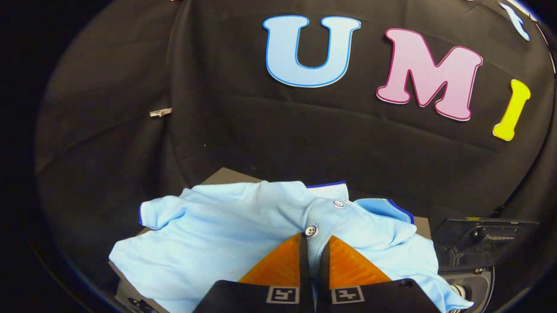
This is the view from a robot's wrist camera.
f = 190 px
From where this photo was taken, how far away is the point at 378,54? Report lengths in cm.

about 48.3 centimetres

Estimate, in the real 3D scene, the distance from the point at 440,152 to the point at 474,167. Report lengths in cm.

about 23.1 centimetres

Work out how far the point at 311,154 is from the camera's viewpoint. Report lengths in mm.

about 763 millimetres

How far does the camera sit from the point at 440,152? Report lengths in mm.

about 535 millimetres

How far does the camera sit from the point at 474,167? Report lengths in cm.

about 47.8 centimetres

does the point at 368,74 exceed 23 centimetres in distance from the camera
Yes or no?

yes

